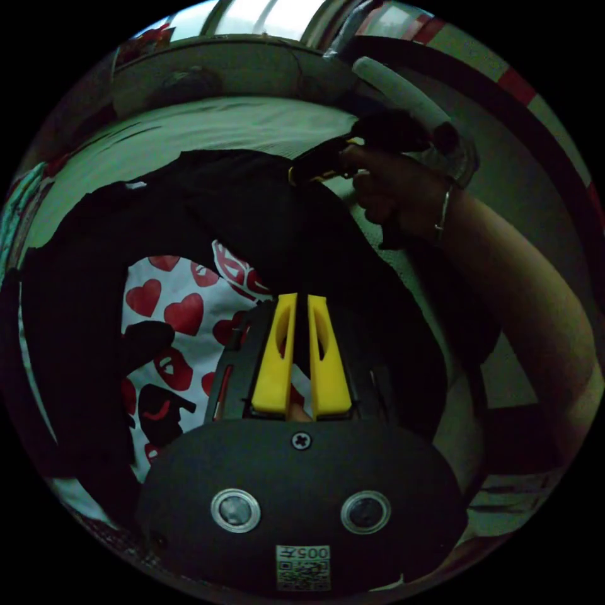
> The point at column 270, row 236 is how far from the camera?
Looks like 25.0 centimetres.
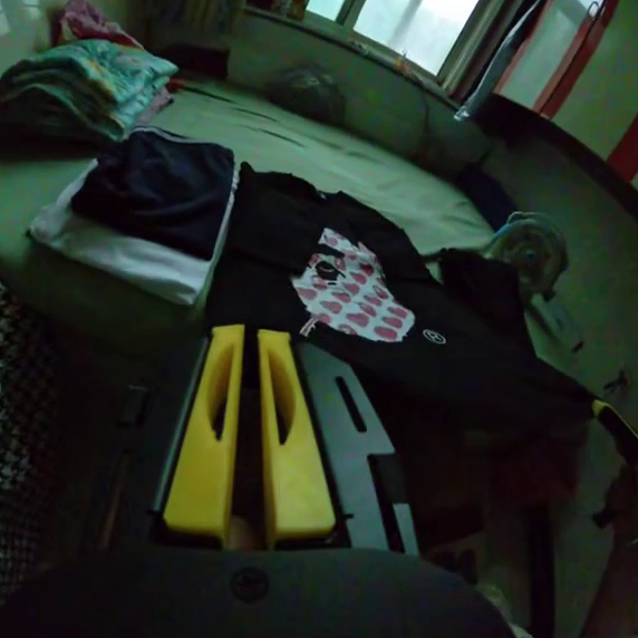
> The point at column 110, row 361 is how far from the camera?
Looks like 62.5 centimetres.
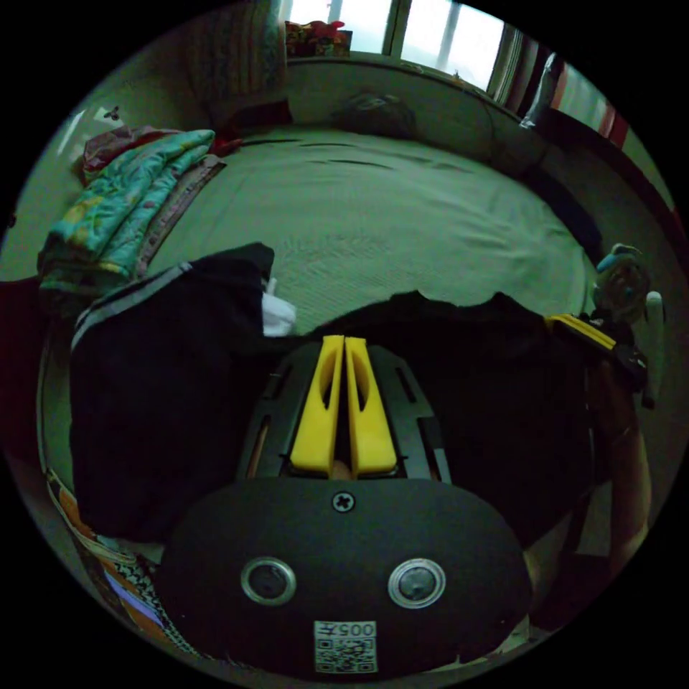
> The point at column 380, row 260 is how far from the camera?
Looks like 36.6 centimetres.
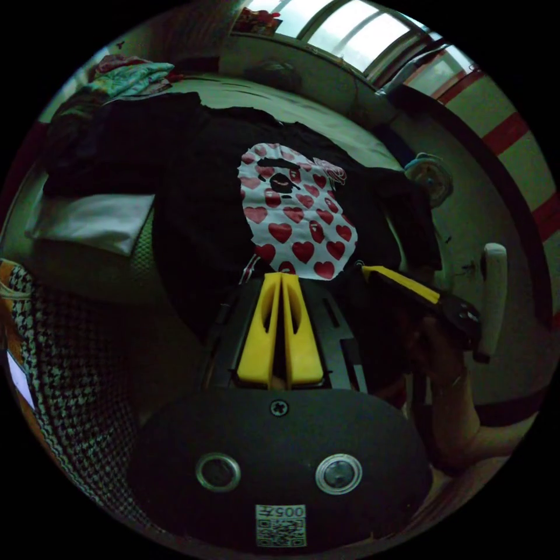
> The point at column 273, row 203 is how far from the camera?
Looks like 36.9 centimetres.
